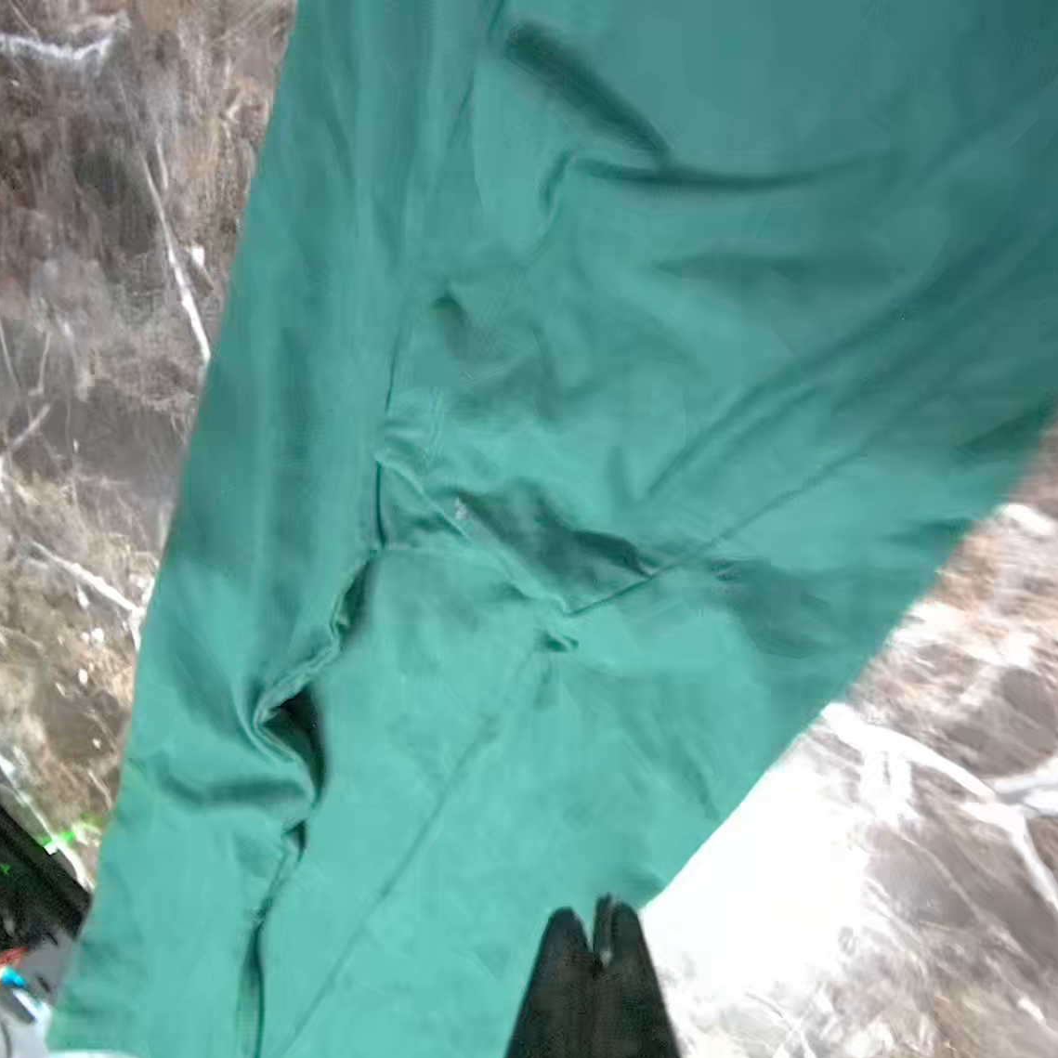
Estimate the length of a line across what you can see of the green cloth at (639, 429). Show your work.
True size ~ 28.7 cm
Edge pixels: (276, 109), (881, 641)
Apparent size = sqrt((881 - 276)**2 + (641 - 109)**2) = 806 px
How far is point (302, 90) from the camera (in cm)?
23.9
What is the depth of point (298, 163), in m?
0.244
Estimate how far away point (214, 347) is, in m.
0.277
